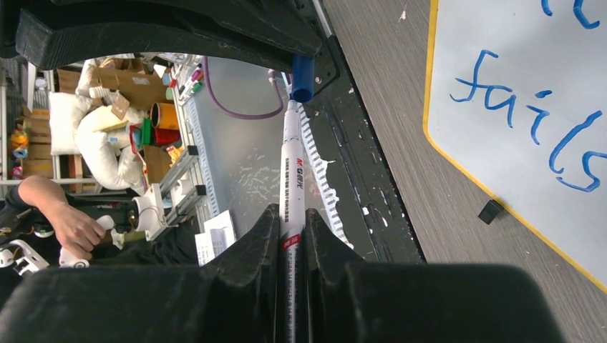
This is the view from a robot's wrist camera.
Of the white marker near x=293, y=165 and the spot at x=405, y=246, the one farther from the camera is the spot at x=405, y=246.
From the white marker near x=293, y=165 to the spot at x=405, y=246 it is 323 mm.
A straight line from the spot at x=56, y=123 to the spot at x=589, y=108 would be 3778 mm long.
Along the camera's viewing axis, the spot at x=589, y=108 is 169 mm out.
